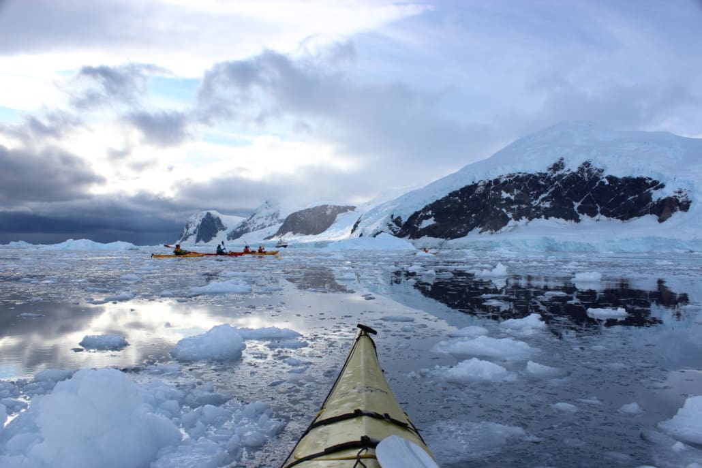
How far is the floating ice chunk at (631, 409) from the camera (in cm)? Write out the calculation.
Edges: (619, 410), (640, 407)
Actual size ≈ 19.9 cm
Apparent size = √((640 − 619)² + (410 − 407)²) = 21 px
Focal length ≈ 430 px
Depth = focal length × actual size ÷ apparent size = 430 × 19.9 ÷ 21 = 407.5 cm
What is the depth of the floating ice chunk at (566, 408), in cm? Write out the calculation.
Edges: (551, 405), (578, 409)
Actual size ≈ 26.1 cm
Apparent size = √((578 − 551)² + (409 − 405)²) = 27 px
Depth = focal length × actual size ÷ apparent size = 430 × 26.1 ÷ 27 = 415.7 cm
